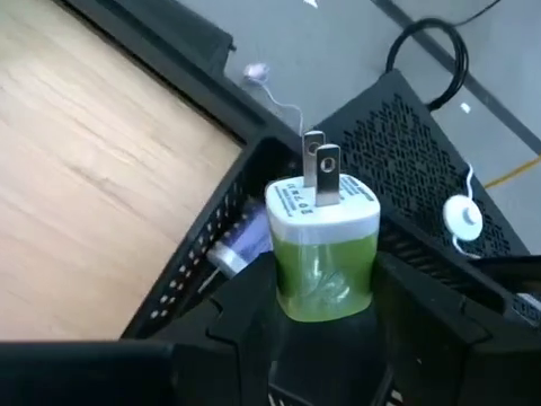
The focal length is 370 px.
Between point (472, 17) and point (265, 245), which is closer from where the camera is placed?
point (265, 245)

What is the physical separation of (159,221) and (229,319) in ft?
0.43

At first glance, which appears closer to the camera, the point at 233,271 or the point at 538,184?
the point at 233,271

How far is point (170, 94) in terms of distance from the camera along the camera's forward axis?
0.20m

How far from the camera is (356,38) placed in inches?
44.09

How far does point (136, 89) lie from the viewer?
19.5 centimetres

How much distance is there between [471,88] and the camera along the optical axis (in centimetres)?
133.7

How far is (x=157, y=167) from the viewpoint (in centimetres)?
19.1

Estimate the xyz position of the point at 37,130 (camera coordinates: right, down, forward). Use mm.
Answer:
(-111, -35, 179)

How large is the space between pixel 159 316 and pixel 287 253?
73 mm

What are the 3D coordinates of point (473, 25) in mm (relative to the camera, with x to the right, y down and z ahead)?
(804, -702, 1405)

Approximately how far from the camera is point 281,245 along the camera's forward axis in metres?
0.10

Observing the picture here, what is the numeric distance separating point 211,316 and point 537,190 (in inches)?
64.89

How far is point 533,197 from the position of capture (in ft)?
4.38

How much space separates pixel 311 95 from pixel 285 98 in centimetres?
8.1

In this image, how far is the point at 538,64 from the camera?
1479 millimetres

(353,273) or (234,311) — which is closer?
(234,311)
